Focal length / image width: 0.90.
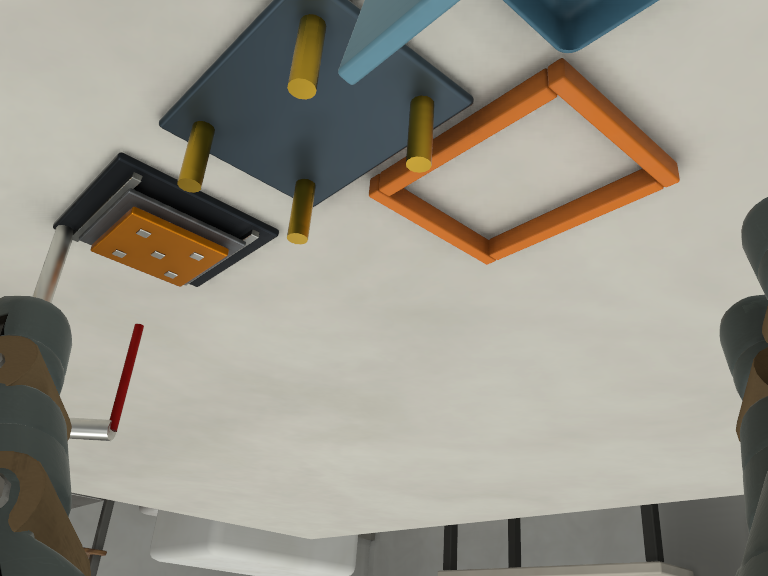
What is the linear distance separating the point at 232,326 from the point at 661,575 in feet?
9.070

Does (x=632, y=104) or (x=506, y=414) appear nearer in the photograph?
(x=632, y=104)

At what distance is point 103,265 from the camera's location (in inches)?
27.72

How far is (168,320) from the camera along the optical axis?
81.3cm

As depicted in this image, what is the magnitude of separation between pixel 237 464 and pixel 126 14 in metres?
1.156

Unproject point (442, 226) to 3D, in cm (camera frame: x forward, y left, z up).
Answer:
(56.8, -4.8, 5.0)

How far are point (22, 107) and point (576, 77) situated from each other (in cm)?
38.6

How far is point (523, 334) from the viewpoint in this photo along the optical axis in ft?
2.549

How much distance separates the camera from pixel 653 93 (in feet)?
1.455

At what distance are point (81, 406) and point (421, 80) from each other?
3.090 ft

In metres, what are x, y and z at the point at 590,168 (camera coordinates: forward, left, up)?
(0.514, -0.153, 0.089)

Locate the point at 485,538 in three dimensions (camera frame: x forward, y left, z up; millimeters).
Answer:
(6117, -896, -2210)

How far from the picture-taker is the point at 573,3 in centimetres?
38.5

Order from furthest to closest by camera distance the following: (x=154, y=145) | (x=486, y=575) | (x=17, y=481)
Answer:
(x=486, y=575)
(x=154, y=145)
(x=17, y=481)

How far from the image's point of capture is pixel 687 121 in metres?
0.463

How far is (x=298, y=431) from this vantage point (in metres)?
1.186

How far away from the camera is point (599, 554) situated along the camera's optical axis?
17.269 feet

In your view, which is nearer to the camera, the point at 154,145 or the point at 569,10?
the point at 569,10

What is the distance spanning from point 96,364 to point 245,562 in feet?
5.283

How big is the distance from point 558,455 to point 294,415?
463 millimetres

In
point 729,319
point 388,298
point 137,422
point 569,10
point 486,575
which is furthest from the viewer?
point 486,575

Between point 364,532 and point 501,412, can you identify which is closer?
point 501,412

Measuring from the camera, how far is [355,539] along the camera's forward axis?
2.595 m
